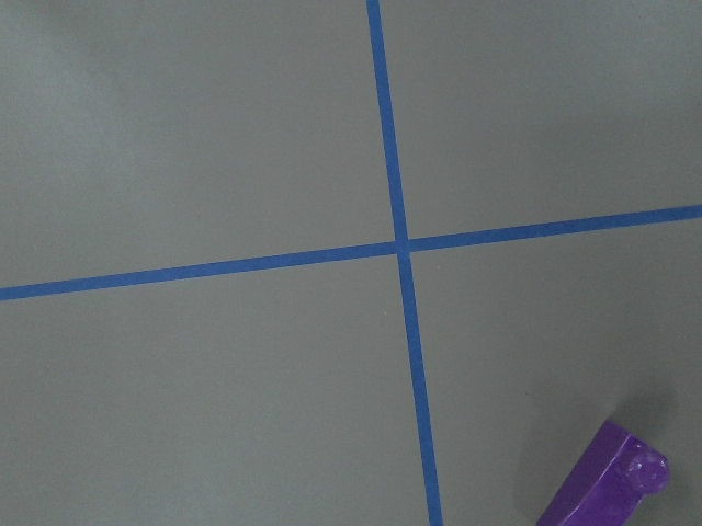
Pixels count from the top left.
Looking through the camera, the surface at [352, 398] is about 391 millimeters away.
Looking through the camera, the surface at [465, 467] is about 383 millimeters away.
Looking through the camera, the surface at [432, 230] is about 394 millimeters away.
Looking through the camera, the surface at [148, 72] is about 419 millimeters away.
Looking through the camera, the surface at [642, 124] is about 388 millimeters away.
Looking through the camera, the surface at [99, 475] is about 402 millimeters away.
